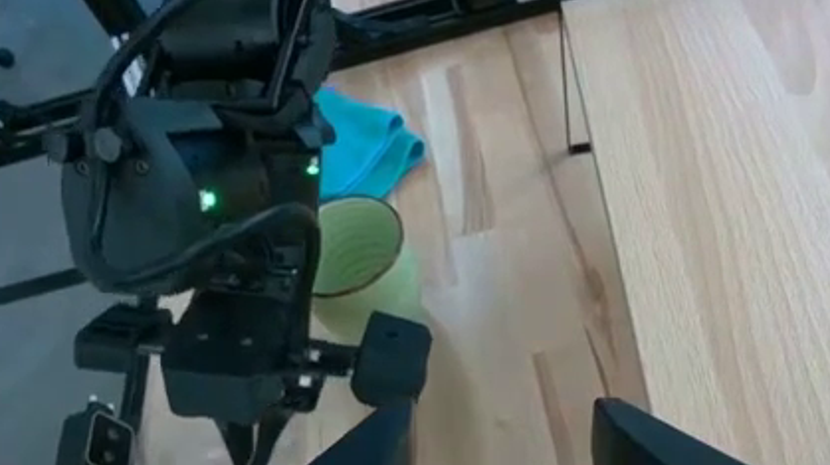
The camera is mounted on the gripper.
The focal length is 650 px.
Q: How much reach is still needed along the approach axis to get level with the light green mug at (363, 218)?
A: 35.9 centimeters ahead.
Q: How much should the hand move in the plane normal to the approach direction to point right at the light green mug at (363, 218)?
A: Shift 7.9 centimeters to the left and 4.0 centimeters down.
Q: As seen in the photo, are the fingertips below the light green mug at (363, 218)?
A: Yes.
